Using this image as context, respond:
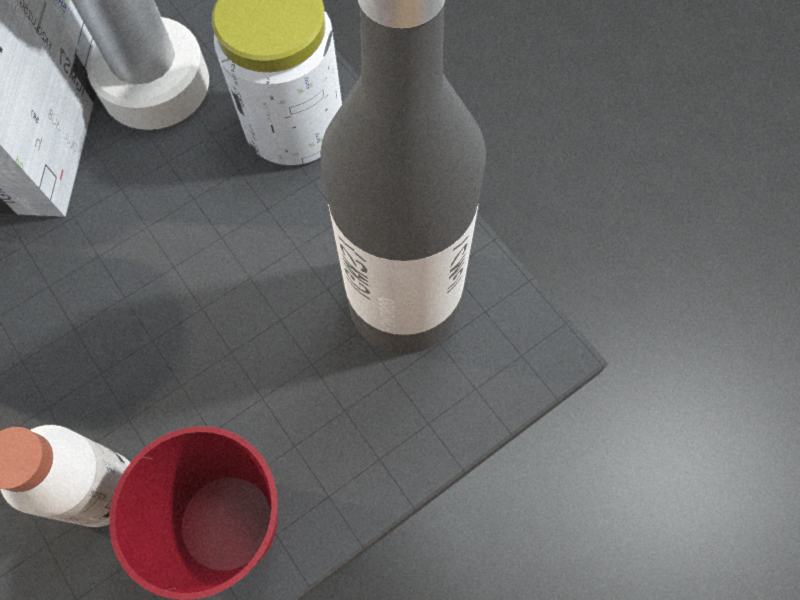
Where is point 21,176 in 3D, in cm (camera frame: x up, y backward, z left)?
(8.1, -49.1, 24.8)

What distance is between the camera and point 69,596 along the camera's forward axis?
0.449m

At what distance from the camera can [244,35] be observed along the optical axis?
0.452 metres

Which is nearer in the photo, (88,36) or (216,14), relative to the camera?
(216,14)

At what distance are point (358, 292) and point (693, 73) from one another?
4.652 ft

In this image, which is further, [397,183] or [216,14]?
[216,14]

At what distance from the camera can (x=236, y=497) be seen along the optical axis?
1.526 feet

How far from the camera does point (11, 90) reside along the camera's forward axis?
464mm

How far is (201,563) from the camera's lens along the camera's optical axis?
45.1 centimetres

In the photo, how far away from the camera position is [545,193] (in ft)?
4.894

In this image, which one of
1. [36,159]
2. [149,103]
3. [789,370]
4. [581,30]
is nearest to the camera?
[36,159]

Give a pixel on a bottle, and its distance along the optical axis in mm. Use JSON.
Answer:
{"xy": [59, 474], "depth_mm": 382}

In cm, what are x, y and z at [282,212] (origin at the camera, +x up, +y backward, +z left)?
(6.3, -54.3, 8.5)

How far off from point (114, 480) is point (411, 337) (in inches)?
7.66

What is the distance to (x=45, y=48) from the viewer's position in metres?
0.502

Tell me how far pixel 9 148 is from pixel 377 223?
276 mm

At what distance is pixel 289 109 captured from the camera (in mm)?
489

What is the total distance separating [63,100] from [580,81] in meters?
1.270
